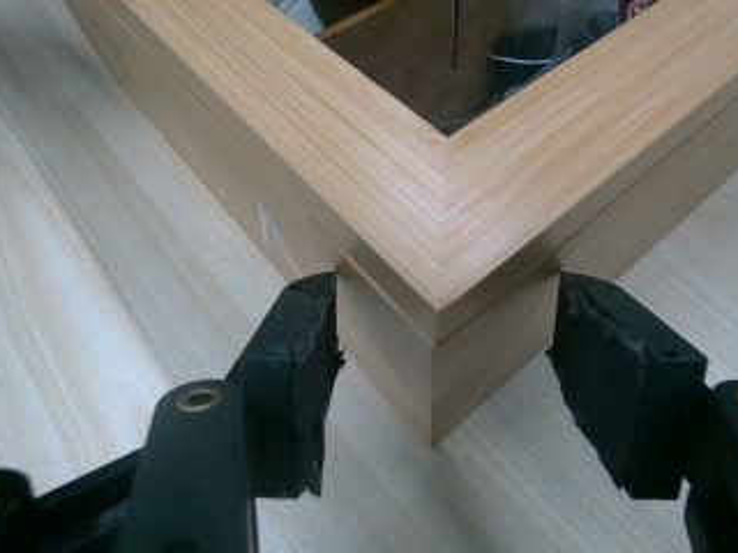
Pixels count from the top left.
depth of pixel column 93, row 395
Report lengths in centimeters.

16.3 centimeters.

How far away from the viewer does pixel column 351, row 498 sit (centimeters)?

Looks like 13.8 centimeters.

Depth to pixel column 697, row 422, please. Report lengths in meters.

Approximately 0.066 meters.

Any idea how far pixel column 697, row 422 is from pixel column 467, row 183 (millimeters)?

Around 46 millimeters.

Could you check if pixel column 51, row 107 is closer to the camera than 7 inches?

No

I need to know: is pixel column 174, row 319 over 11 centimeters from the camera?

Yes

